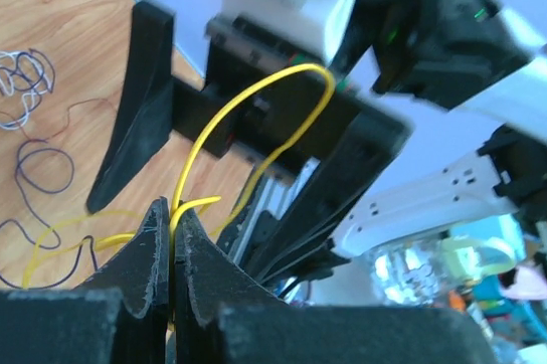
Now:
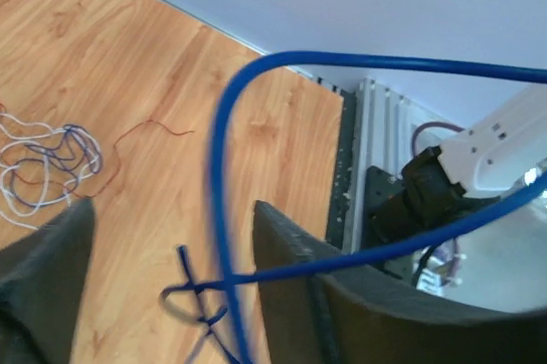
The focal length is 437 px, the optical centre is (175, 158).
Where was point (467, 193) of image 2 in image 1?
[333, 248]
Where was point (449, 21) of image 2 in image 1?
hidden
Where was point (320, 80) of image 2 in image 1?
hidden
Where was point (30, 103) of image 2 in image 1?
[0, 49]
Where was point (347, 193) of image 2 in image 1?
[240, 225]
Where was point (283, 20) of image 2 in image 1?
hidden
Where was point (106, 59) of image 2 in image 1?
[78, 39]
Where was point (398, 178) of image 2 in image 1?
[280, 224]
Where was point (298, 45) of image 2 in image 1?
hidden
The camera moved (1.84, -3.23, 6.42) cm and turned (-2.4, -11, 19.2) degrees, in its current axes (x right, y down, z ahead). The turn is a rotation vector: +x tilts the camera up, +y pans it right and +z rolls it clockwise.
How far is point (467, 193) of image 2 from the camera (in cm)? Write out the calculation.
Match in image 1: (333, 248)
Lens distortion: small
Corrected for the turn = (333, 248) rotated by (2.4, 11, -19.2) degrees = (454, 160)
Disparity in y = 160 - 193 = -33 px
Pixels from centre = 160 - 158 = 2 px
Depth = (focal length * move down - pixels from centre * move ahead) / disparity = (437 * (-3.23) - 2 * 6.42) / (-33) = (-1411.51 - 12.84) / (-33) = -1424.35 / (-33) = 43.2 cm
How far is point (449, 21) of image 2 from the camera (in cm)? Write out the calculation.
Match in image 1: hidden, so can't triangulate
Depth by eye ≈ 65.7 cm
